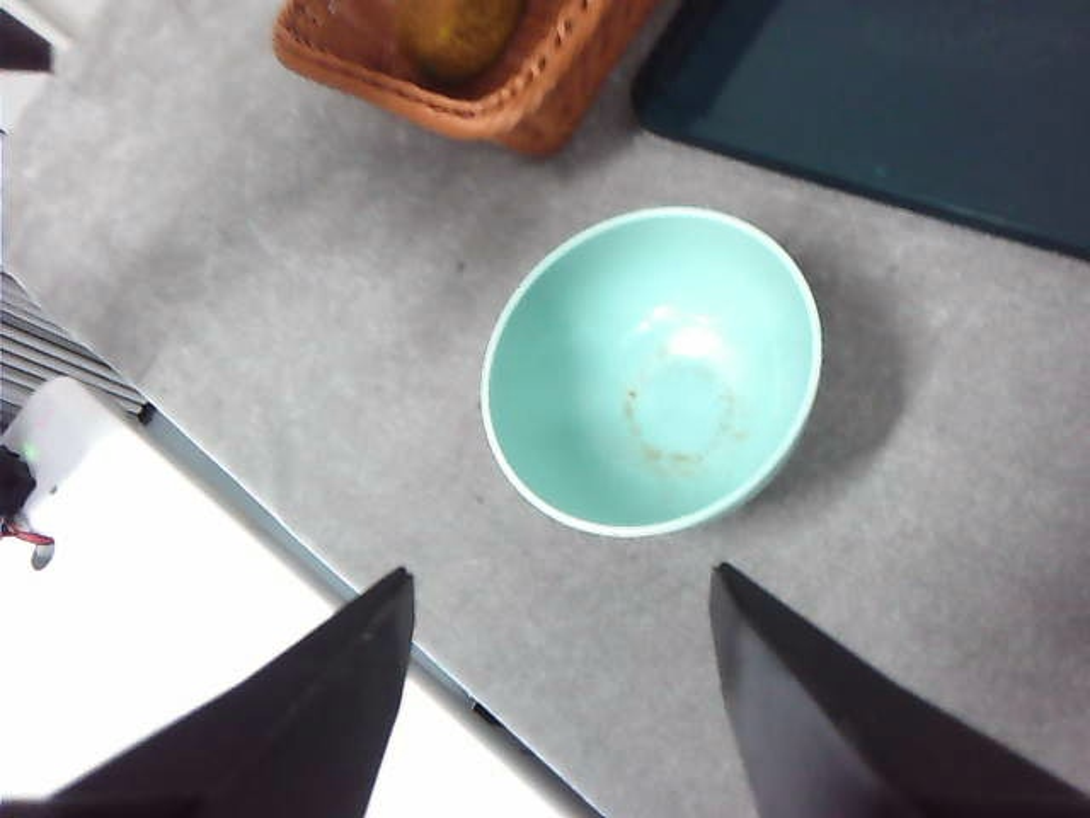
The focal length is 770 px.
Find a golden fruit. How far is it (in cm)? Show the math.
Pixel: (457, 31)
Edges: (399, 40), (506, 40)
Span in the image = 506 - 399 = 107 px
True span ≈ 5.8 cm
Depth = focal length · true span / span in the image = 770 · 5.8 / 107 = 41.7 cm
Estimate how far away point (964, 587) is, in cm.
24.9
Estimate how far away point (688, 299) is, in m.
0.301
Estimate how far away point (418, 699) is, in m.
0.313
